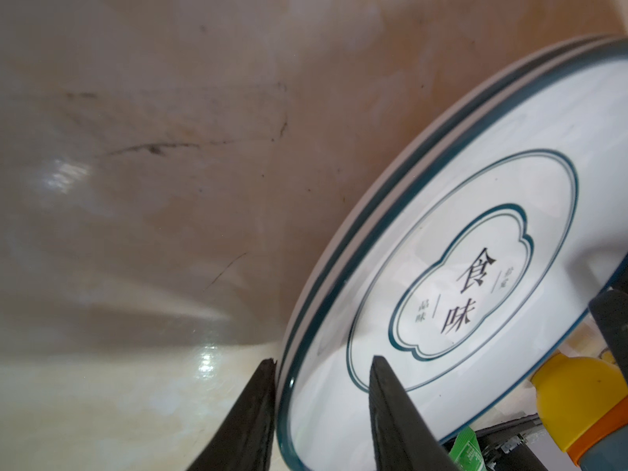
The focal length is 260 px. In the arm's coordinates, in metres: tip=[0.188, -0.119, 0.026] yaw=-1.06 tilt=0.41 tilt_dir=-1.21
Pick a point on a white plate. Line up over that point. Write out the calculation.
White plate: at (507, 224)
Spot straight below the gripper: (317, 374)
Error right in the image ≈ 0.089 m
Error up in the image ≈ 0.036 m
Image right, in the arm's axes = (cos(yaw), sin(yaw)) = (cos(-1.06), sin(-1.06)) = (0.489, -0.872)
Image up, in the arm's axes = (-sin(yaw), cos(yaw)) = (0.872, 0.489)
Move = error right × image right + error up × image up = 0.089 × (0.489, -0.872) + 0.036 × (0.872, 0.489) = (0.075, -0.060) m
Target = tip + move = (0.188, -0.119) + (0.075, -0.060) = (0.263, -0.179) m
Length of the move = √(0.075² + (-0.060)²) = 0.096 m
Lined up to begin with (within 0.02 m)? 0.096 ≥ 0.02, so no
